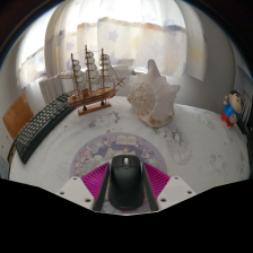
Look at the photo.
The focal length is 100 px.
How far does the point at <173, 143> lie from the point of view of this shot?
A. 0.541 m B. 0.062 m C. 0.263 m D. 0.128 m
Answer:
C
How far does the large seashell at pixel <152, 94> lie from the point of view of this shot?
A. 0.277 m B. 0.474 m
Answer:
A
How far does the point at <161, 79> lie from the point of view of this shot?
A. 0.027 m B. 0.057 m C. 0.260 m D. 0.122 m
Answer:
C
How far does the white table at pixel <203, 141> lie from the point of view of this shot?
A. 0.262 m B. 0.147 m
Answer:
A
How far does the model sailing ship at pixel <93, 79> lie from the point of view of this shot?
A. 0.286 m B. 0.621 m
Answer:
A
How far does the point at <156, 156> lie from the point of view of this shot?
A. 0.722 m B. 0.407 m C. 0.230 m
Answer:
C
